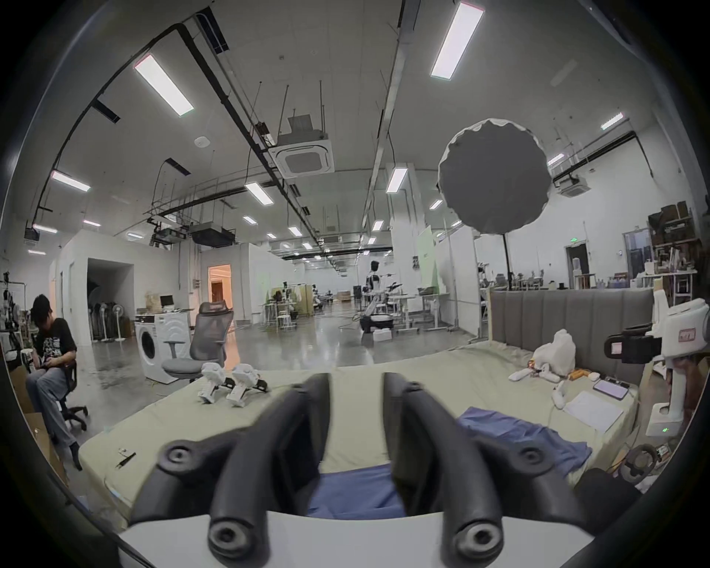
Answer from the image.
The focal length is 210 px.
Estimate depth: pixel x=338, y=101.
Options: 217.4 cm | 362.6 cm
362.6 cm

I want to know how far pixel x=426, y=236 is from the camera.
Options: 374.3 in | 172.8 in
172.8 in

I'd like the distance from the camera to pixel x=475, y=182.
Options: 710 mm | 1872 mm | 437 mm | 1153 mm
1153 mm

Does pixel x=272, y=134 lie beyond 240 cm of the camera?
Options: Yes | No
Yes

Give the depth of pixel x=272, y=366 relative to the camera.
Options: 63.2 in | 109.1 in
109.1 in

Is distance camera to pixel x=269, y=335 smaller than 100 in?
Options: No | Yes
No

